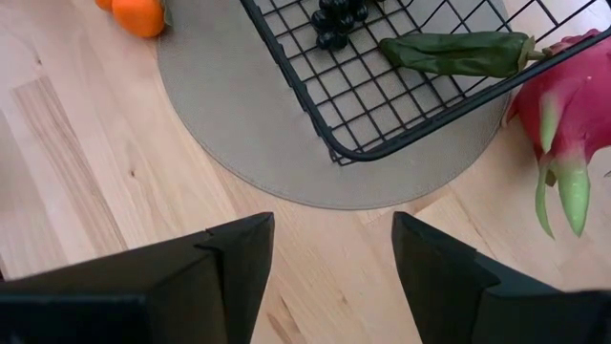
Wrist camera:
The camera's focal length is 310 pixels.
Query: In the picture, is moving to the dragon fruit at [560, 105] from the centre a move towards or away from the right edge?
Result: Towards.
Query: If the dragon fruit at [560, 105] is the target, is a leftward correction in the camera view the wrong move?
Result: Yes.
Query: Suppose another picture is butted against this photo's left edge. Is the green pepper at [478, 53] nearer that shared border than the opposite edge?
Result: No.
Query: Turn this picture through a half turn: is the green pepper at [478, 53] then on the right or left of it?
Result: Left.
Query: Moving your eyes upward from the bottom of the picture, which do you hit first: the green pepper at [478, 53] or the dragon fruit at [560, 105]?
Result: The dragon fruit.
